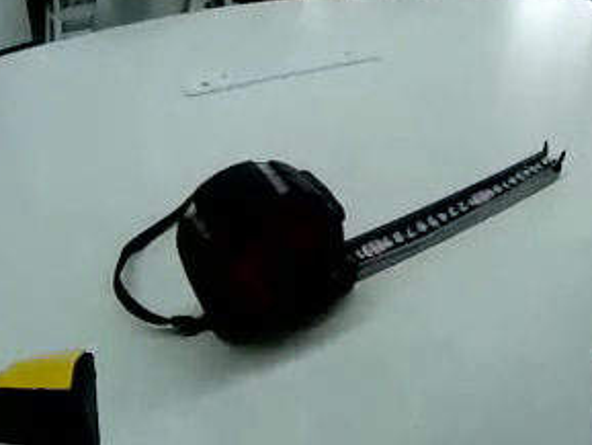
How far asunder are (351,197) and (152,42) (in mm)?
621

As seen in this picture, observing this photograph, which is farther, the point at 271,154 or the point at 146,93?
the point at 146,93

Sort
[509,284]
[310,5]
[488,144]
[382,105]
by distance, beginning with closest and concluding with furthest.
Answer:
[509,284] < [488,144] < [382,105] < [310,5]

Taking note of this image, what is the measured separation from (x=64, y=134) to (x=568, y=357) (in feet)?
1.680

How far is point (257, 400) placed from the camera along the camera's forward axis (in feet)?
0.659

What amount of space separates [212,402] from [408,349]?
10.3 cm

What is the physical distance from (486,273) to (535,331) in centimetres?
5.3

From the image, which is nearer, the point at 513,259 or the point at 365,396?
the point at 365,396

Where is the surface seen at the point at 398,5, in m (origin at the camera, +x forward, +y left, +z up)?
(0.970, -0.246, 0.540)

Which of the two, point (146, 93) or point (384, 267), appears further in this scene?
point (146, 93)

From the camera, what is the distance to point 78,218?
322 millimetres

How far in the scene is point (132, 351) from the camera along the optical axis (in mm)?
225

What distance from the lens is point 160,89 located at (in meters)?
0.541

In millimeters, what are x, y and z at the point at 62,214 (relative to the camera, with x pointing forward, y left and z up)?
(328, 195, -1)

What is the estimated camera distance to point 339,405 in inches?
7.71

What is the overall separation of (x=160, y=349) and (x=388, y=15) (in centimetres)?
87.2

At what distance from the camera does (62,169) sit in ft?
1.264

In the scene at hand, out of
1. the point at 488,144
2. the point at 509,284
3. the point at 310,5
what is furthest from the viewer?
the point at 310,5

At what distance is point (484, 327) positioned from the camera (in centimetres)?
22.1

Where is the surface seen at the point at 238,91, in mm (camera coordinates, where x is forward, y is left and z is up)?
(517, 74, 158)

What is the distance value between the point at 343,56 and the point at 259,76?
143mm

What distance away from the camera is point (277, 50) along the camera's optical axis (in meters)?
0.651

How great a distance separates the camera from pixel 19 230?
31.1 centimetres
